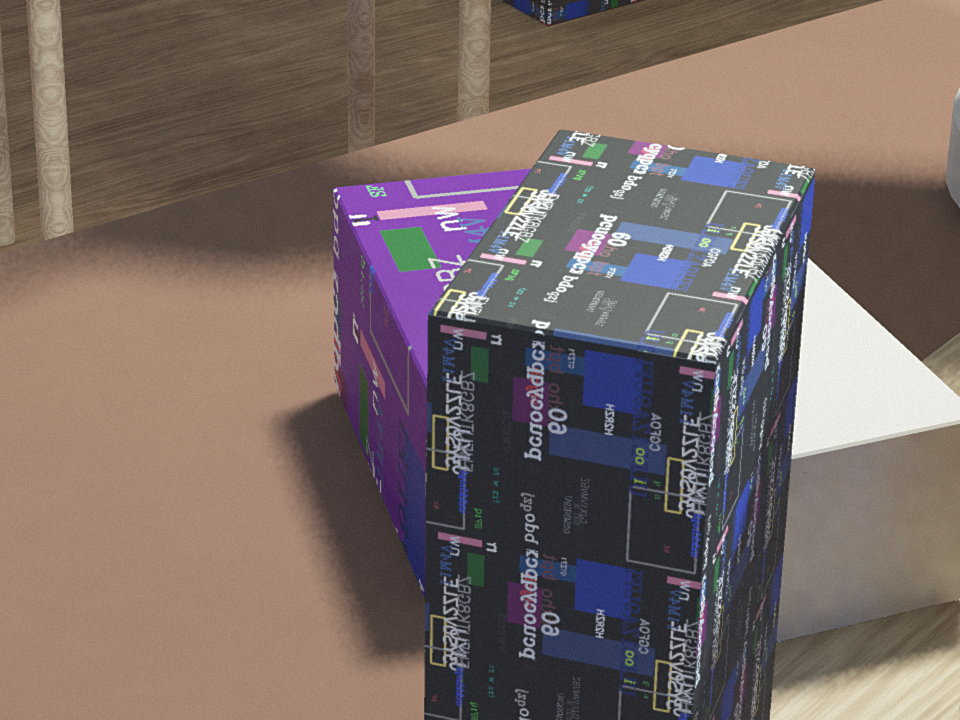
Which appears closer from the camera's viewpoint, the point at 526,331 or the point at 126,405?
the point at 526,331

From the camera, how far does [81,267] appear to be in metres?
1.007

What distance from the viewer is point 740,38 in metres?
3.420

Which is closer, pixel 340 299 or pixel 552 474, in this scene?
pixel 552 474

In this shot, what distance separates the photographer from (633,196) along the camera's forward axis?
2.147ft

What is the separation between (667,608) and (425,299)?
0.761 ft

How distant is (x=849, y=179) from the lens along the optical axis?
42.46 inches

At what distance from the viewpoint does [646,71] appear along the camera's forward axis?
1161mm

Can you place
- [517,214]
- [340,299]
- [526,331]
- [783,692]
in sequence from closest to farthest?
1. [526,331]
2. [517,214]
3. [783,692]
4. [340,299]

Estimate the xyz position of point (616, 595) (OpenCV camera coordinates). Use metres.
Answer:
(0.030, 0.051, 0.626)

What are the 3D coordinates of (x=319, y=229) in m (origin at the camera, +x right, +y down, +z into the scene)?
(-0.058, -0.047, 1.036)

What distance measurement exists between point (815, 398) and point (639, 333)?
220mm

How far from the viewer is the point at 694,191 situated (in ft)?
2.156

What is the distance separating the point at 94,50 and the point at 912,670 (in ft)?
8.708

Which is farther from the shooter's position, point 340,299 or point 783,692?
point 340,299

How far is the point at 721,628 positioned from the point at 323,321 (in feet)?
1.148

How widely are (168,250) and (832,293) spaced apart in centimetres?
26.6

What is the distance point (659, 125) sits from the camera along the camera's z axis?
3.664 feet

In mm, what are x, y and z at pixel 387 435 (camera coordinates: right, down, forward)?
(-27, 22, 857)

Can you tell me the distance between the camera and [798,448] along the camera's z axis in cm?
78.6

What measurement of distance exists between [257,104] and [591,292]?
2.650 metres

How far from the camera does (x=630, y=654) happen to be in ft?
2.073

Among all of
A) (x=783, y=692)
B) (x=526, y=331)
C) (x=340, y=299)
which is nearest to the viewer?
(x=526, y=331)
